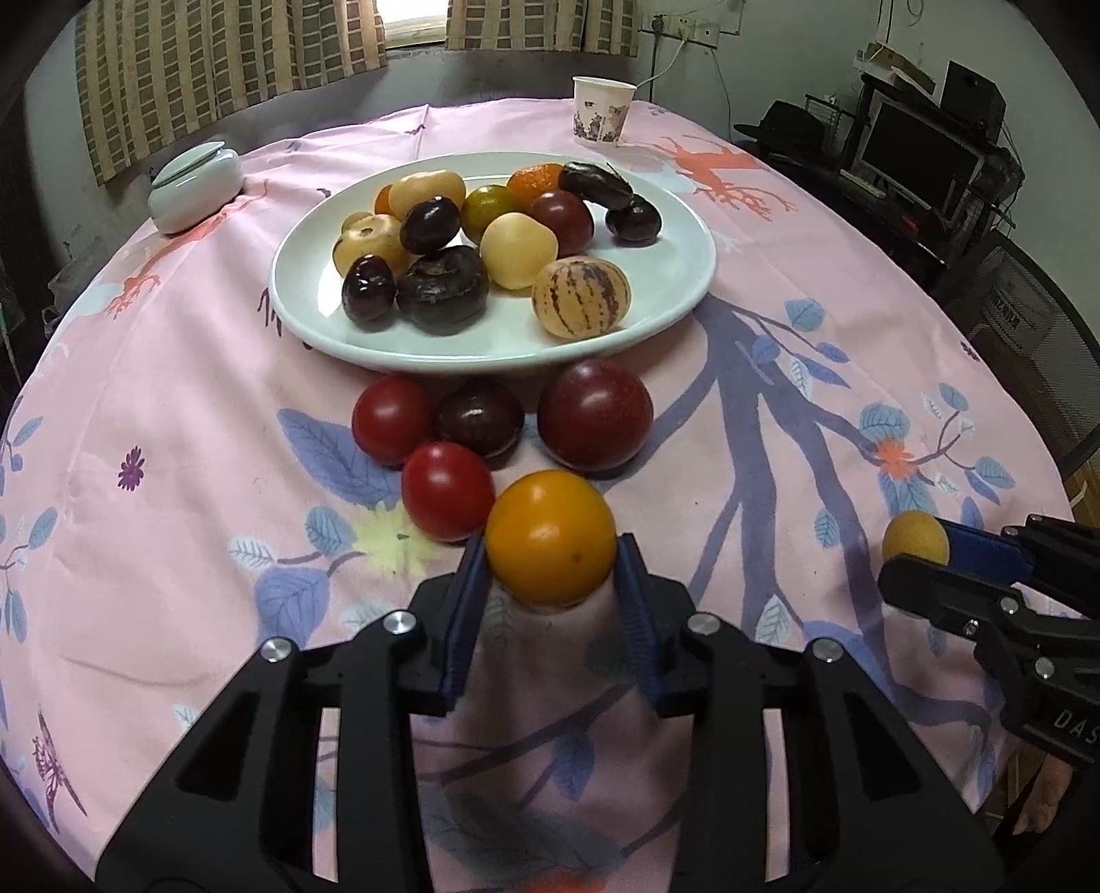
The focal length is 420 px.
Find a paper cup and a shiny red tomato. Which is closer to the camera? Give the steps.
Paper cup: at (601, 100), depth ≈ 34.5 cm
Shiny red tomato: at (448, 491), depth ≈ 12.4 cm
Compare the depths: 12.4 < 34.5
Closer to the camera: shiny red tomato
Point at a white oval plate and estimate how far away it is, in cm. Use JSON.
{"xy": [670, 274], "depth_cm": 22.1}
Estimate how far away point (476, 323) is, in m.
0.194
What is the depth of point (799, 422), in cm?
17.3
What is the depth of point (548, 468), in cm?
15.6
